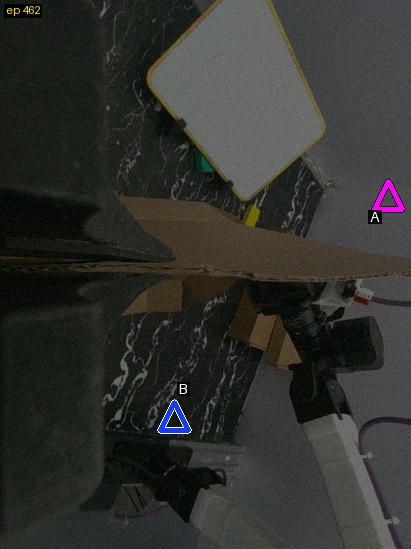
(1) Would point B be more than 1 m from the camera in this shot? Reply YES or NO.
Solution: NO
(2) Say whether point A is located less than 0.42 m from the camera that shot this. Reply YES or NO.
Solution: NO
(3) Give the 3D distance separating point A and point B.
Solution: 0.758 m
